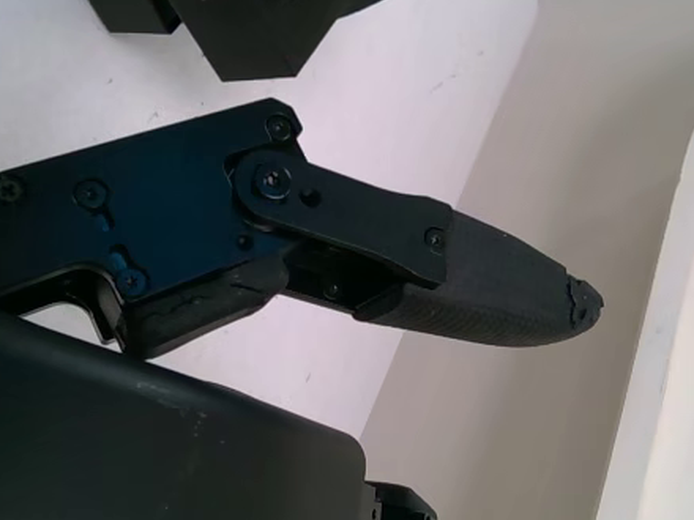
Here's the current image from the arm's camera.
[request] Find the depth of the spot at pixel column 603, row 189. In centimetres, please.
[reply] 122.1 cm
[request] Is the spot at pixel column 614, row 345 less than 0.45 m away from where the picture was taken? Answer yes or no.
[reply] No
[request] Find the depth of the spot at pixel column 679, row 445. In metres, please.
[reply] 0.948 m
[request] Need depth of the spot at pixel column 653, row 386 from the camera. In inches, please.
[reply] 31.8 in
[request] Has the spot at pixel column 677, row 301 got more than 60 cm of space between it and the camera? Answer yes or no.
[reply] Yes
